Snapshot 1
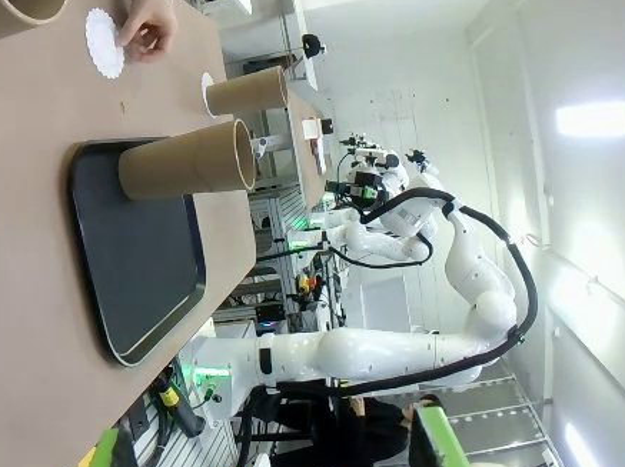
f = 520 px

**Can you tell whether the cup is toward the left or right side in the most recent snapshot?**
left

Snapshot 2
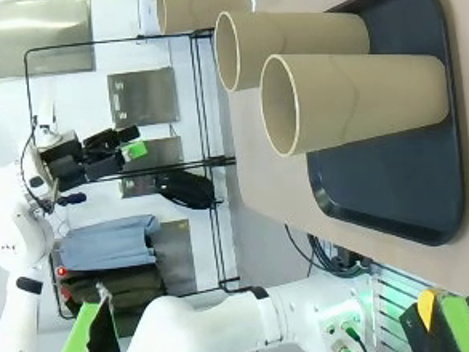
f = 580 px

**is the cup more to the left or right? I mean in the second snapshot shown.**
right

